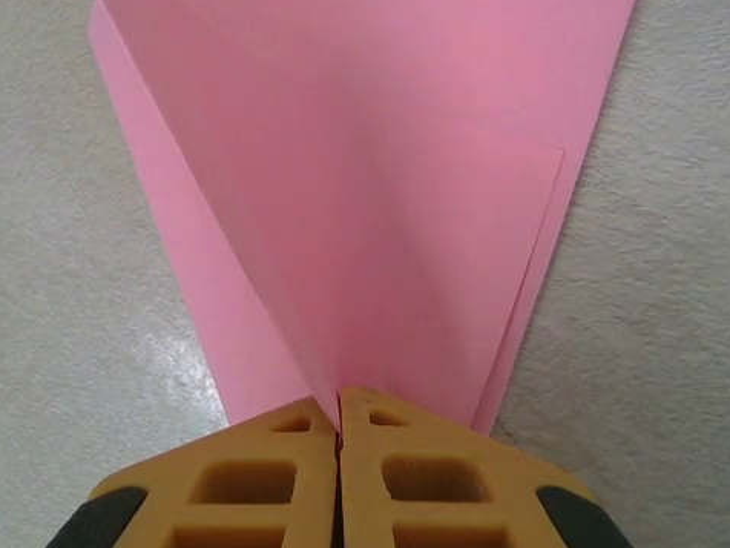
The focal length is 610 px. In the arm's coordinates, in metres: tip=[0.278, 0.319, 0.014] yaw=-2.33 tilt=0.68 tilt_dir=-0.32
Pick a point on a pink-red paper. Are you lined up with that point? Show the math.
Pink-red paper: at (370, 26)
Going straight down, the gripper lands at: (347, 415)
Gap right in the picture ≈ 0.004 m
Gap up in the picture ≈ 0.064 m
Picture right, in the arm's axes = (cos(yaw), sin(yaw)) = (cos(-2.33), sin(-2.33)) = (-0.688, -0.725)
Picture up, in the arm's axes = (-sin(yaw), cos(yaw)) = (0.725, -0.688)
Move = gap right × picture right + gap up × picture up = 0.004 × (-0.688, -0.725) + 0.064 × (0.725, -0.688) = (0.044, -0.047) m
Goal = tip + move = (0.278, 0.319) + (0.044, -0.047) = (0.322, 0.272) m
Length of the move = √(0.044² + (-0.047)²) = 0.064 m
Lined up (within 0.02 m)? 0.064 ≥ 0.02, so no
